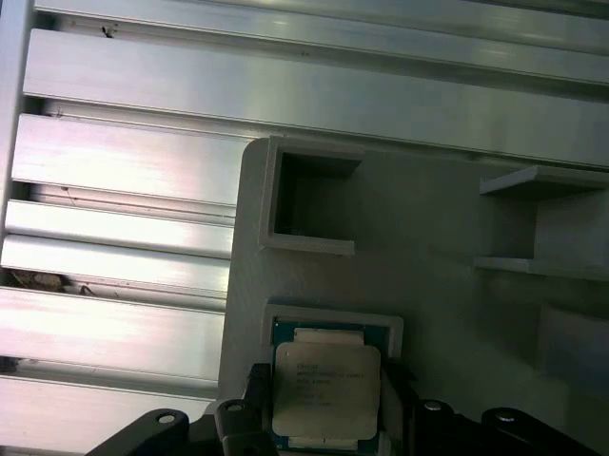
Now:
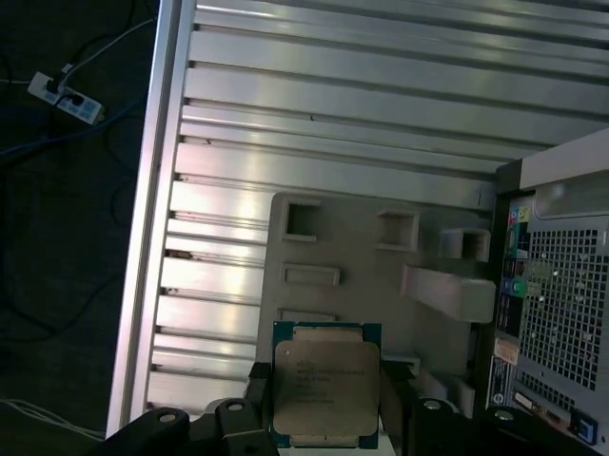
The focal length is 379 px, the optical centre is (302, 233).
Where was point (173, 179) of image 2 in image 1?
[22, 110]
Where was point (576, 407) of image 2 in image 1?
out of view
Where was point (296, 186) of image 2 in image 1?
[300, 127]
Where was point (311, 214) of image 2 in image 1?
[333, 187]
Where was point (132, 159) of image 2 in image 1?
hidden
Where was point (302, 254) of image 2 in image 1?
[313, 279]
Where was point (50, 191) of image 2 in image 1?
out of view
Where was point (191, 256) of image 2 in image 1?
[68, 284]
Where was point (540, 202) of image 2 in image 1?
out of view
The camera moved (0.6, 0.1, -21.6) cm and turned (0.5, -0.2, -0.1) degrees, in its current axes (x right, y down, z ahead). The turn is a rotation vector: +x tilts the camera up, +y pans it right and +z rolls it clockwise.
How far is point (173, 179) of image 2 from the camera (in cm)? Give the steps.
Same point in image 1: (22, 110)
Lens distortion: small
With the camera's turn undone = (22, 110) rotated by (-0.5, 0.2, 0.1) degrees = (25, 113)
Parallax in x = 25 - 173 = -148 px
Pixels from centre = 25 - 302 = -277 px
Depth = (focal length * move right - pixels from centre * move ahead) / parallax = (379 * 0.6 - (-277) * (-21.6)) / (-148) = (227.4 - 5983.2) / (-148) = -5755.8 / (-148) = 38.9 cm
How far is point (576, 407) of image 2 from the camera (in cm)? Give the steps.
Same point in image 1: out of view, so can't triangulate
Estimated depth ≈ 26.2 cm
